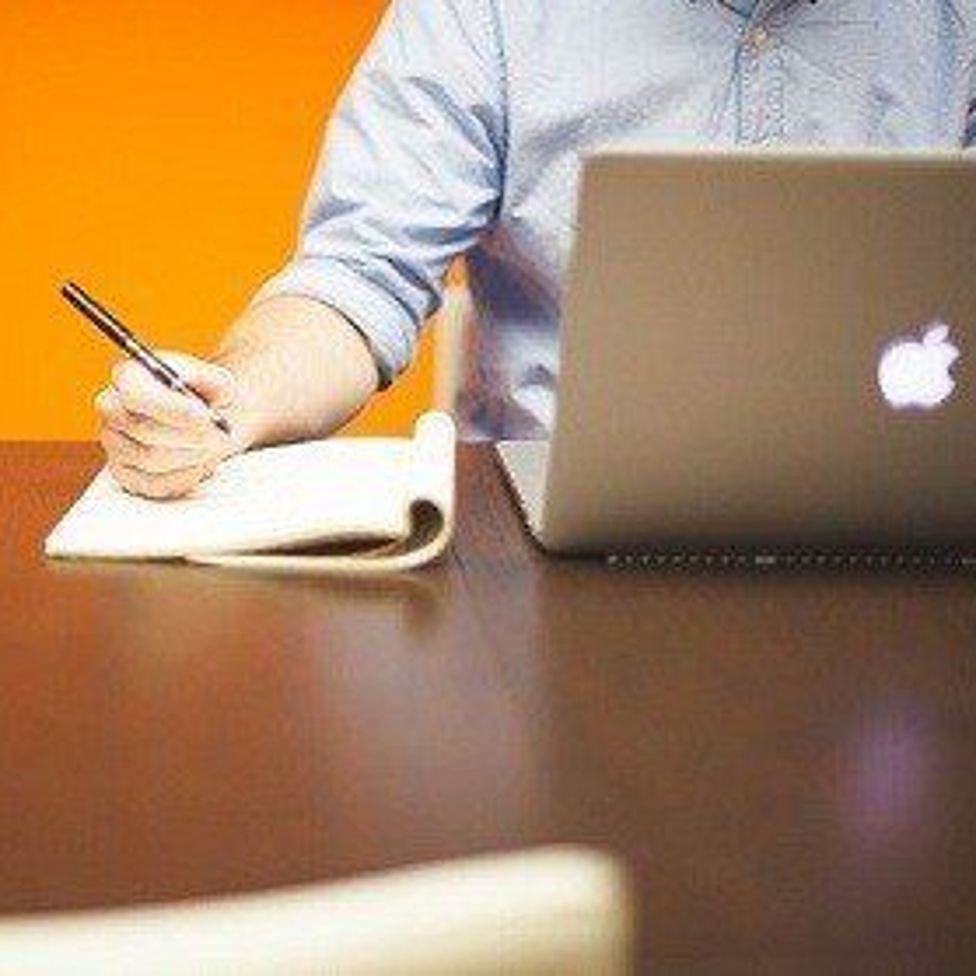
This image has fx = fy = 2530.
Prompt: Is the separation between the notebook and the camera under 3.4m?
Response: yes

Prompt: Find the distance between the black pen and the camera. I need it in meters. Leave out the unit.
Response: 1.50

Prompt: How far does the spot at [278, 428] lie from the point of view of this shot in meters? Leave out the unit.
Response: 1.62

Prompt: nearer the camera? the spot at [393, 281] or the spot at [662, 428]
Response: spot at [662, 428]

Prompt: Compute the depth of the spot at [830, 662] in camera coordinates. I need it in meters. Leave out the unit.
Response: 1.24

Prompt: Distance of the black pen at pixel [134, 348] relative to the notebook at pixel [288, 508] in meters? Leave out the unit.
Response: 0.16

